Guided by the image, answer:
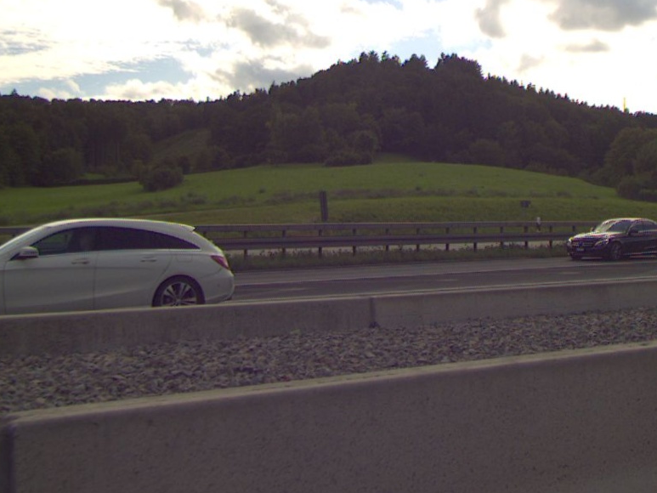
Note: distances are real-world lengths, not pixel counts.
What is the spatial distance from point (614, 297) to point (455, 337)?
8.84 ft

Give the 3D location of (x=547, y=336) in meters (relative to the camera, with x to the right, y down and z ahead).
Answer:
(1.33, 0.52, 5.07)

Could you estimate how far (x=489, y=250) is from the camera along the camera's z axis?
29.4 meters

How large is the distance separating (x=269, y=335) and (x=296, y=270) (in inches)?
293

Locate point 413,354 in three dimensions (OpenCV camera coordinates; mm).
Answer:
(459, 552, 4526)

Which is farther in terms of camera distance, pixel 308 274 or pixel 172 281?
pixel 308 274

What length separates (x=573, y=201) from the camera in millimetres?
62308

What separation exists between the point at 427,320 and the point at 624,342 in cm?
130

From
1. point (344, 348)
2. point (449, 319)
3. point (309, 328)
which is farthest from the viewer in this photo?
point (449, 319)

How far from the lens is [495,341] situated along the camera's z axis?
483cm

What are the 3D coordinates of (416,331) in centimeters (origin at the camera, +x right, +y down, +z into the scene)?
(55, 50, 522)

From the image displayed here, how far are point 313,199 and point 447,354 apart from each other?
46693 mm

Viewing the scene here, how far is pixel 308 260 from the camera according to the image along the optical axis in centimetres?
1268

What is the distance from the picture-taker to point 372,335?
16.8 feet

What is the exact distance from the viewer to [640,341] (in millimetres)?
4885

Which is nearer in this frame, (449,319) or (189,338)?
(189,338)

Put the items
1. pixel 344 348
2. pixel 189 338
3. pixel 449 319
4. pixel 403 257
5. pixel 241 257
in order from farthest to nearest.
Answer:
pixel 403 257, pixel 241 257, pixel 449 319, pixel 189 338, pixel 344 348

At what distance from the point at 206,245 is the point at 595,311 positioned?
6.79 m

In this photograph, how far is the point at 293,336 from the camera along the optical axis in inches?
197

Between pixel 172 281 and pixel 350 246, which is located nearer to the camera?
pixel 172 281

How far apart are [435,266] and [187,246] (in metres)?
11.7

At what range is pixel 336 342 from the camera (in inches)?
193

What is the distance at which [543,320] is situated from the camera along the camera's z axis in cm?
580
